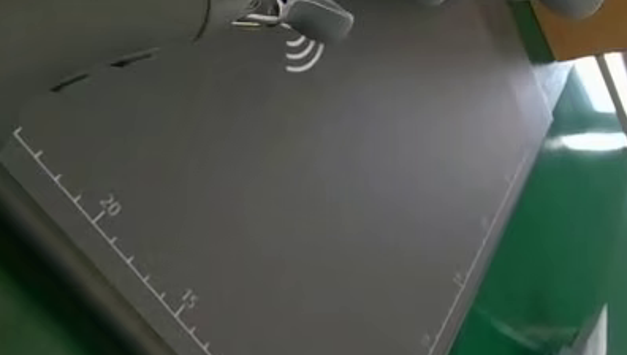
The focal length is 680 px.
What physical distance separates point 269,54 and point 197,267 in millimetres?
101

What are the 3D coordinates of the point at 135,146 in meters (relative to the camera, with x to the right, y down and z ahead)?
(-0.062, -0.011, 0.257)

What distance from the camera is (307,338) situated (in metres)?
0.310

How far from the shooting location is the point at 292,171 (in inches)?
12.39

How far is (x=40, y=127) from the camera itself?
0.233 m

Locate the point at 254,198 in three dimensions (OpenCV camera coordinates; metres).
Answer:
(-0.024, 0.009, 0.296)

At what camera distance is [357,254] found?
342 millimetres

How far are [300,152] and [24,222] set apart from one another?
0.125 m

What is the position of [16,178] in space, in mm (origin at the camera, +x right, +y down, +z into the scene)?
(-89, 0, 226)

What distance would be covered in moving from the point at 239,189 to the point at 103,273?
0.220ft

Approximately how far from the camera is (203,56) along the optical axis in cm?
28.4

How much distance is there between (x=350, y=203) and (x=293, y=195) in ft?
0.129

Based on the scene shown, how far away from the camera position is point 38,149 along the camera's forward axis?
0.232 meters

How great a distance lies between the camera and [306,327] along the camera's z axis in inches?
12.22

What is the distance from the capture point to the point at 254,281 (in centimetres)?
29.1

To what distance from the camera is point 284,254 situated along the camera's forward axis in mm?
306

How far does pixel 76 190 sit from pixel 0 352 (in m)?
0.057

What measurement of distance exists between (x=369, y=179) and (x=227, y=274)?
105mm
